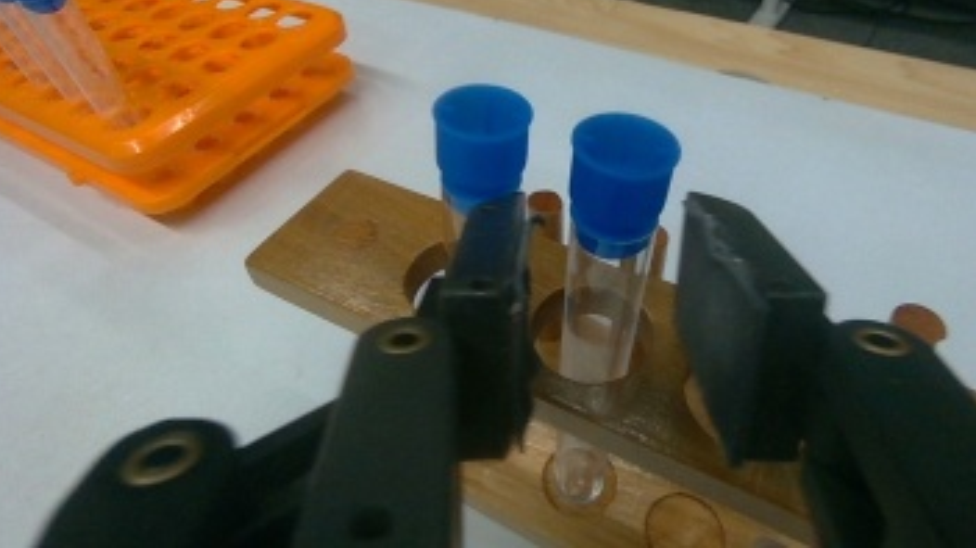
Input: hey, quick one: if someone slid the blue cap at pixel (624, 148) over to the orange rack at pixel (218, 48), would it be getting closer to the camera or farther from it?
Output: farther
Input: is the orange rack at pixel (218, 48) down or up from the blue cap at pixel (624, 148) in the frame
Output: up
Input: In this image, would the orange rack at pixel (218, 48) be right or left of the blue cap at pixel (624, 148)?
Output: left
Input: is the blue cap at pixel (624, 148) too wide for a gripper opening of 3 centimeters? (Y/N)
Output: N
